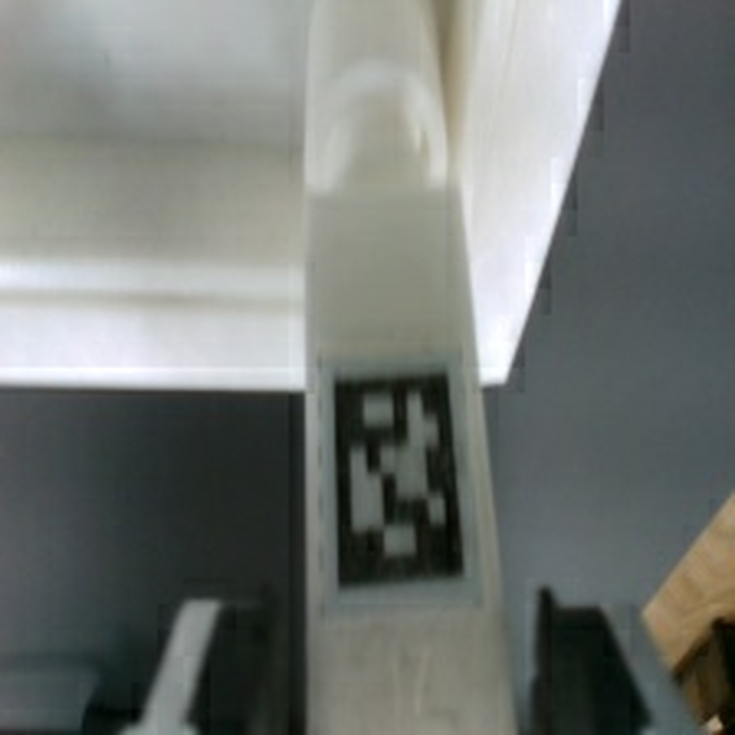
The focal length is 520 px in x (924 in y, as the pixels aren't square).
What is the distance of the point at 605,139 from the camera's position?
0.510ft

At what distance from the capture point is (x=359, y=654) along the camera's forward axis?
8.2 centimetres

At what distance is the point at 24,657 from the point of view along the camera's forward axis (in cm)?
32.5

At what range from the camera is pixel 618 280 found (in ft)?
0.61

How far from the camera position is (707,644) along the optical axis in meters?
2.21

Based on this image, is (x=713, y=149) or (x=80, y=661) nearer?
(x=713, y=149)

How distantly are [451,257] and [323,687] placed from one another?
5.0 centimetres

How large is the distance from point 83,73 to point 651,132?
0.524ft

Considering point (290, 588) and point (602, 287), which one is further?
point (290, 588)

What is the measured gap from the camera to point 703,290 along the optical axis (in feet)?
0.63

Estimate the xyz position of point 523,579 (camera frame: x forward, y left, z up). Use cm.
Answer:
(30.3, -8.8, -7.1)

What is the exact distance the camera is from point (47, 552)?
0.862 feet

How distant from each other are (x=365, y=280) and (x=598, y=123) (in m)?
0.09

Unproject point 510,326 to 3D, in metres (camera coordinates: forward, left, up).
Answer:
(0.150, -0.040, 0.006)

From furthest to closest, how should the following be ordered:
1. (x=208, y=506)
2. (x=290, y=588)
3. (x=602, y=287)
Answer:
(x=290, y=588) > (x=208, y=506) > (x=602, y=287)

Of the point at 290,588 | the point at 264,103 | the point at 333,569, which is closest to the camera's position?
the point at 333,569

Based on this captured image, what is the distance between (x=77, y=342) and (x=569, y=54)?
0.13 m

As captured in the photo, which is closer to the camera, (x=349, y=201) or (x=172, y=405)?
(x=349, y=201)

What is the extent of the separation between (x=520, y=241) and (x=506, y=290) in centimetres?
1.1

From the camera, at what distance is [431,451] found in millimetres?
90

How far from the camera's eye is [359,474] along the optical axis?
89 millimetres

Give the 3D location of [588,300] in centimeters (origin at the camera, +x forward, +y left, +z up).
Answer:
(19.0, -7.9, 1.3)
